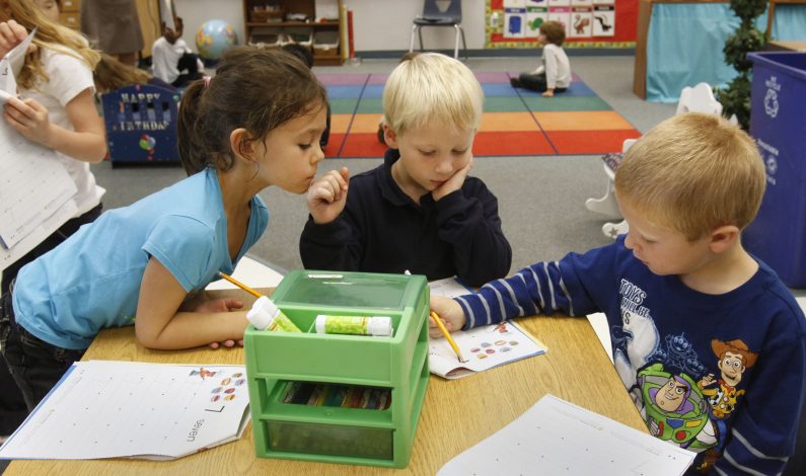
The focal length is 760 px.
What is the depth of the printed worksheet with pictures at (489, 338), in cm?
123.6
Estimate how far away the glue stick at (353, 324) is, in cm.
90.8
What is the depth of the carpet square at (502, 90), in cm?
655.1
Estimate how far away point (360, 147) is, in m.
4.87
